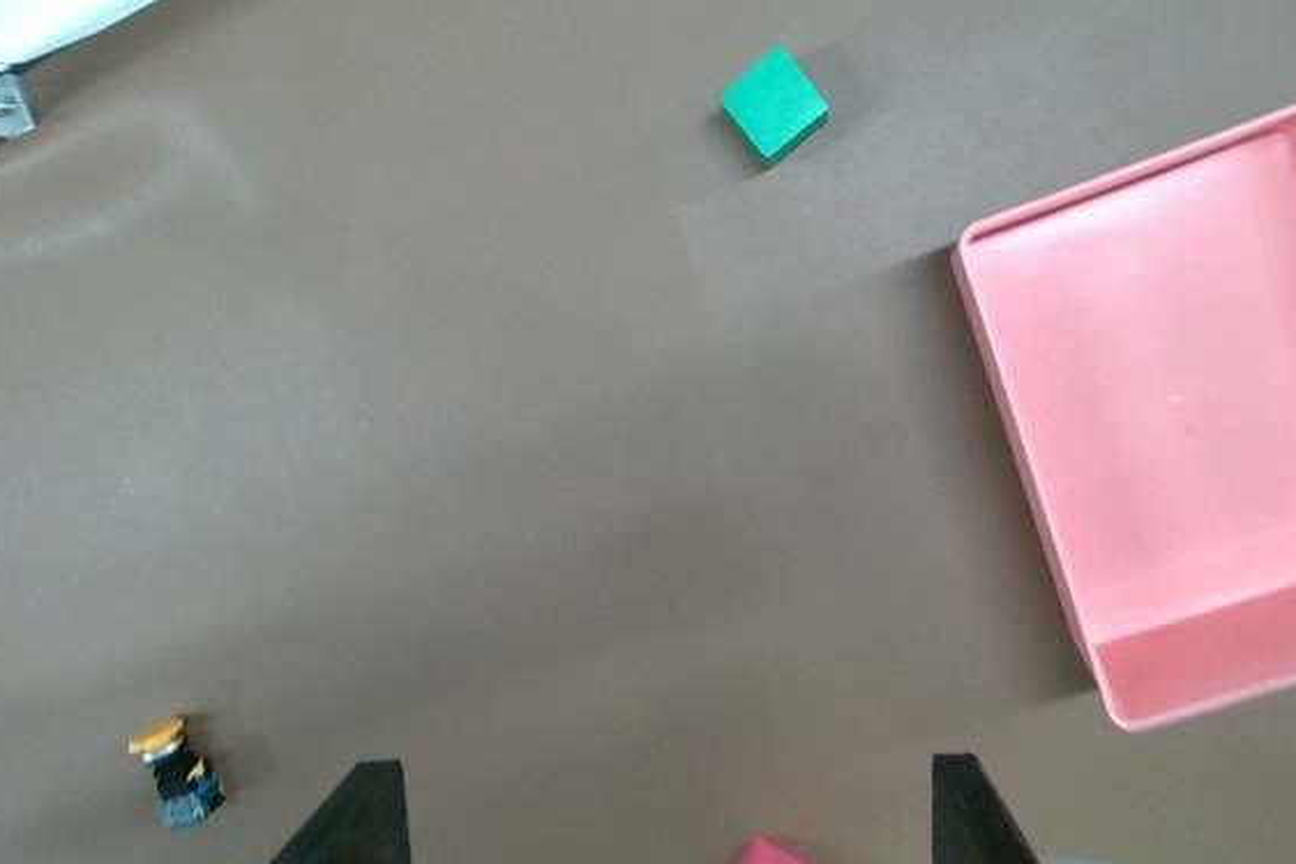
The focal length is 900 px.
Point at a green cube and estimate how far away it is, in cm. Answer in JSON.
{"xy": [773, 100], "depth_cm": 53.8}
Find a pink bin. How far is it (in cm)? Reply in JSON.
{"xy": [1218, 330], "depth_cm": 58.8}
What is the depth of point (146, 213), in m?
0.631
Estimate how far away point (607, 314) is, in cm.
61.9
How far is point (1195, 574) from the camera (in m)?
0.620
